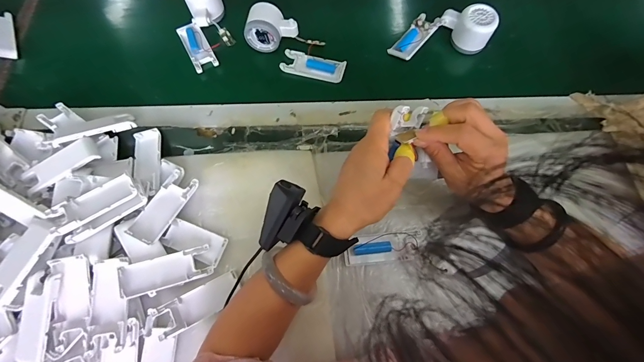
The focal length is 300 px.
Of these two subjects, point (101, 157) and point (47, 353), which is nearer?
point (47, 353)

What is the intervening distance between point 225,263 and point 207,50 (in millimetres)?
361

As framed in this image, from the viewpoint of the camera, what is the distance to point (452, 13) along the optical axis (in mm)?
496

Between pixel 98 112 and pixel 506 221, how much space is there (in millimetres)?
606

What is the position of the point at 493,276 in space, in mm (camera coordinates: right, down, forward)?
(210, 117, 371)

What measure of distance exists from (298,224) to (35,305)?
331 millimetres

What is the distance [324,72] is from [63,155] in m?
0.395

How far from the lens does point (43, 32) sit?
548 millimetres

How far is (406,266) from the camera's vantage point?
1.291ft

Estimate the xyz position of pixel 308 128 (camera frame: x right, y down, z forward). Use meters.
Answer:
(-0.021, -0.081, 0.467)

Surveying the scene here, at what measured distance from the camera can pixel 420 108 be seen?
12.15 inches

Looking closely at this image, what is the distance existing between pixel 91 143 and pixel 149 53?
196 mm

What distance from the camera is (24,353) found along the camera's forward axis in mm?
345

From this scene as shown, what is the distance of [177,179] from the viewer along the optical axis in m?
0.423

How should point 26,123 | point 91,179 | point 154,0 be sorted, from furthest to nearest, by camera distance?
point 154,0, point 26,123, point 91,179

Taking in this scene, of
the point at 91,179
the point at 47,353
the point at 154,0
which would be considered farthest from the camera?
the point at 154,0

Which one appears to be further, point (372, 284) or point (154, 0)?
point (154, 0)

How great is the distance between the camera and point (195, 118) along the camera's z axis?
478mm

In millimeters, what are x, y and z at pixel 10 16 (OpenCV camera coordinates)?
(-557, -295, 543)

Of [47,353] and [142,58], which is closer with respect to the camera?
[47,353]

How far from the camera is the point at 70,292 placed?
361mm

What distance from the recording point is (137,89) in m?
0.504

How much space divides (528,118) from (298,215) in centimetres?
40.5
